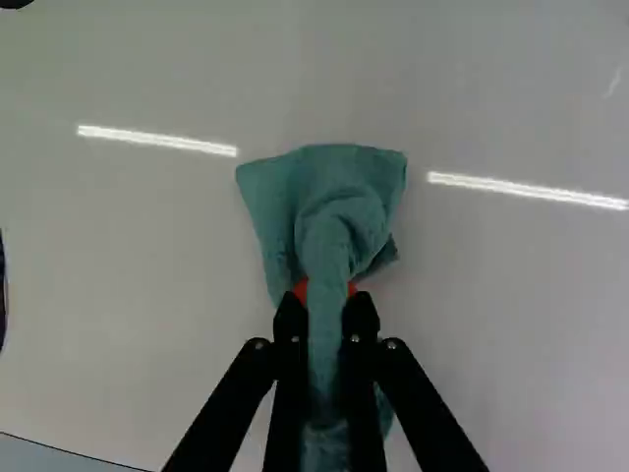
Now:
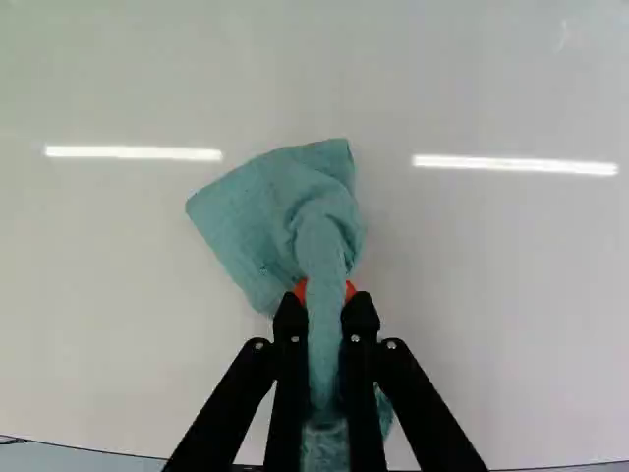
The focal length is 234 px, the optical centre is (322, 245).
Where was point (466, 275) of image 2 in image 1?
[539, 331]
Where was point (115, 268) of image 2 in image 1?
[183, 286]
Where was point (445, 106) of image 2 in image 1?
[532, 158]
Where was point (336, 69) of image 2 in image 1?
[426, 108]
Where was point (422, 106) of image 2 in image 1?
[509, 155]
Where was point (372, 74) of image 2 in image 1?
[462, 117]
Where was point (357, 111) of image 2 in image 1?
[443, 153]
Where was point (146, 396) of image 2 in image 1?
hidden
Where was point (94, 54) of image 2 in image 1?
[177, 62]
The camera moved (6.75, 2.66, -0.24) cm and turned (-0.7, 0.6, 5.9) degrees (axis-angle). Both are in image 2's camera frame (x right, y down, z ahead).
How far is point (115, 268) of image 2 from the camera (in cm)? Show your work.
Match in image 1: (183, 286)
Lens distortion: small
Without the rotation = (183, 286) rotated by (0.7, -0.6, -5.9) degrees = (185, 298)
Disparity in x = 185 - 115 = 70 px
Pixels from centre = 185 - 322 = -137 px
Depth = (focal length * move right - pixels from centre * move ahead) / disparity = (234 * 6.75 - (-137) * (-0.24)) / 70 = (1579.5 - 32.88) / 70 = 1546.62 / 70 = 22.1 cm
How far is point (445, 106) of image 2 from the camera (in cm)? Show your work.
Match in image 1: (532, 158)
Lens distortion: small
Without the rotation = (532, 158) rotated by (0.7, -0.6, -5.9) degrees = (519, 135)
Disparity in x = 519 - 445 = 74 px
Pixels from centre = 519 - 322 = 197 px
Depth = (focal length * move right - pixels from centre * move ahead) / disparity = (234 * 6.75 - 197 * (-0.24)) / 74 = (1579.5 - (-47.28)) / 74 = 1626.78 / 74 = 22.0 cm
